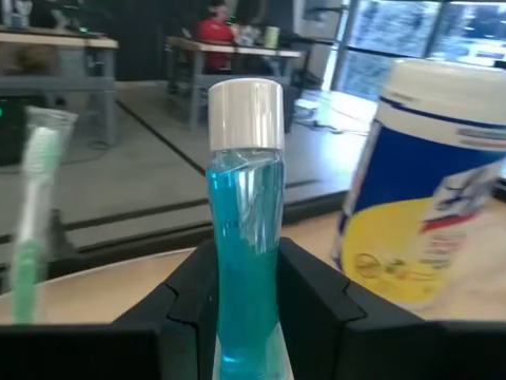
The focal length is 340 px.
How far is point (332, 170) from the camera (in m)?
3.127
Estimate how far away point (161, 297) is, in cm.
6.8
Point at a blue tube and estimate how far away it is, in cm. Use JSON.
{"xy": [246, 170], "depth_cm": 9.2}
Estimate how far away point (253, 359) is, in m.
0.095
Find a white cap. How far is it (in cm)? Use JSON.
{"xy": [246, 99], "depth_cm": 9.4}
